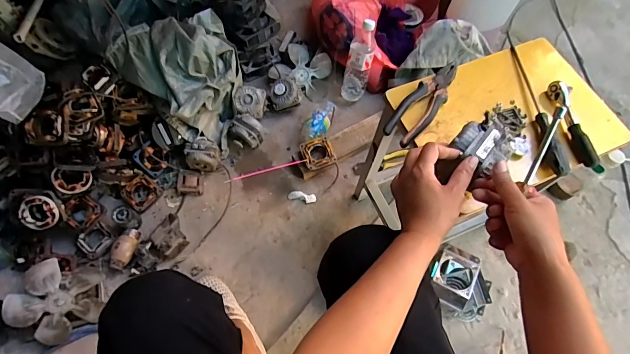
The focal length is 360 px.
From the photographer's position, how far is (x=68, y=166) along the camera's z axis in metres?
0.837

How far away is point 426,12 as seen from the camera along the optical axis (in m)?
1.097

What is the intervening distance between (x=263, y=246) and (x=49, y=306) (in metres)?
0.476

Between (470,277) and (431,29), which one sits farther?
(431,29)

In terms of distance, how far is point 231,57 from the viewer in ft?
3.212

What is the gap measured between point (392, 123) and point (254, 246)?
53.6cm

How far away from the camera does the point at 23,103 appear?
563mm

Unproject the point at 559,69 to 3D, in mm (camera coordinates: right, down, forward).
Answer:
(420, -185, 624)

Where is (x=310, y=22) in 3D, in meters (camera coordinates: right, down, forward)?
(-0.015, -0.498, 1.172)

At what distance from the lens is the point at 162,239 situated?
876 mm

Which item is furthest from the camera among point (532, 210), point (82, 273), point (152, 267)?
point (152, 267)

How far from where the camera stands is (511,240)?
41.8 cm

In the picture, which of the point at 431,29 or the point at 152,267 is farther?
the point at 431,29

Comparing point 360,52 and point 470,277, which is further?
point 360,52

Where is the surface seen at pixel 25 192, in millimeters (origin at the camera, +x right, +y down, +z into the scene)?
(-660, 36, 828)

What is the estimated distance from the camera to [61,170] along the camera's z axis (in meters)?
0.839

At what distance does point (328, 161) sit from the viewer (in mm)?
951

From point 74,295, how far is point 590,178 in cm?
129.8

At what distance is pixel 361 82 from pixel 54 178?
0.813m

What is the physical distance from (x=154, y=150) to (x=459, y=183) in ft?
2.737

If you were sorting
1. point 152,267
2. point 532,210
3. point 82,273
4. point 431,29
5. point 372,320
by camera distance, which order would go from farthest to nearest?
point 431,29 → point 152,267 → point 82,273 → point 532,210 → point 372,320

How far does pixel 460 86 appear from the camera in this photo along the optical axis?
1.960ft

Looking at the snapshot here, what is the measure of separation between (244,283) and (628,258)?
98.3 cm
